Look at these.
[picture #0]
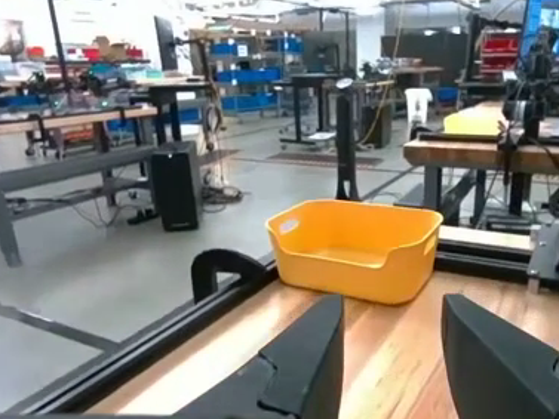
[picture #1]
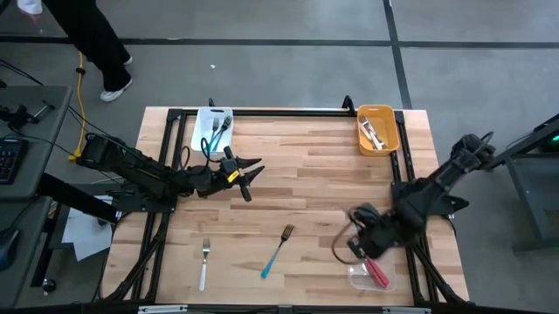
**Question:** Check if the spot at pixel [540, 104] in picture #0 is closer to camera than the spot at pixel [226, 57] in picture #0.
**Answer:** Yes.

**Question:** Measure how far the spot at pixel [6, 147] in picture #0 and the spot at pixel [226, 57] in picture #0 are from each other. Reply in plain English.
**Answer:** The spot at pixel [226, 57] in picture #0 lies at a distance from the spot at pixel [6, 147] in picture #0 of about 2.83 metres.

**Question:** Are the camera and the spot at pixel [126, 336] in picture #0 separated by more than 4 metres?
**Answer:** No.

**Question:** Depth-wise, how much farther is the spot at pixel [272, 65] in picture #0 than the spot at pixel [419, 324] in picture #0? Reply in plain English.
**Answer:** Measured from the camera, the spot at pixel [272, 65] in picture #0 sits behind the spot at pixel [419, 324] in picture #0 by 5.62 metres.

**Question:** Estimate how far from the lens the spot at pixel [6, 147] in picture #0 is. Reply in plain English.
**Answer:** The camera is separated from the spot at pixel [6, 147] in picture #0 by 3.97 metres.

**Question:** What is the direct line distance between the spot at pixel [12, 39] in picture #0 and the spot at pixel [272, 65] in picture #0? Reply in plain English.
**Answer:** The distance of the spot at pixel [12, 39] in picture #0 from the spot at pixel [272, 65] in picture #0 is about 2.66 metres.

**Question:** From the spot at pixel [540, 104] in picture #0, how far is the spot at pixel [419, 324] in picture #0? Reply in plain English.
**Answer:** The spot at pixel [540, 104] in picture #0 and the spot at pixel [419, 324] in picture #0 sit about 1.25 metres from each other.

